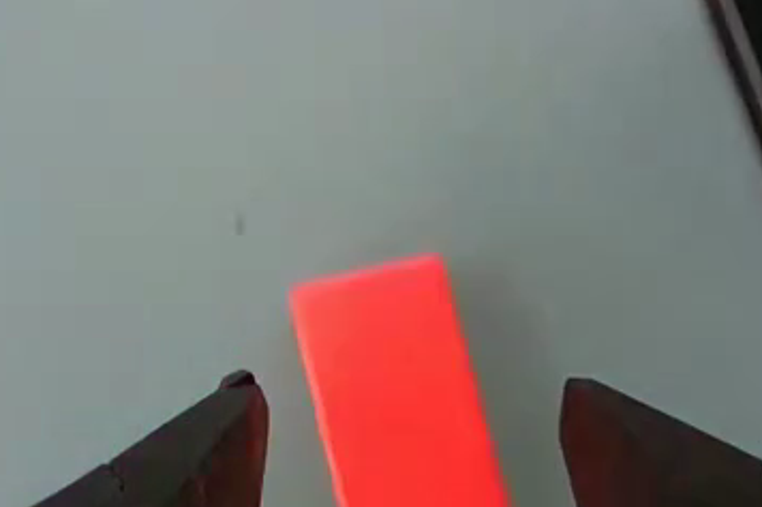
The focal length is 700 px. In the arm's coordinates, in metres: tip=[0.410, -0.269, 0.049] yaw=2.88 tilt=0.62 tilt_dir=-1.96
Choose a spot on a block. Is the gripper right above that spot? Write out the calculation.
Block: at (407, 431)
Spot straight below the gripper: (403, 413)
Offset right in the picture ≈ 0.000 m
Offset up in the picture ≈ -0.003 m
Picture right, in the arm's axes = (cos(yaw), sin(yaw)) = (cos(2.88), sin(2.88)) = (-0.966, 0.259)
Picture up, in the arm's axes = (-sin(yaw), cos(yaw)) = (-0.259, -0.966)
Move = offset right * picture right + offset up * picture up = 0.000 * (-0.966, 0.259) + (-0.003) * (-0.259, -0.966) = (0.001, 0.003) m
Target = tip + move = (0.410, -0.269) + (0.001, 0.003) = (0.411, -0.266) m
Length of the move = sqrt(0.001^2 + 0.003^2) = 0.003 m
Lined up (within 0.02 m)? 0.003 < 0.02, so yes
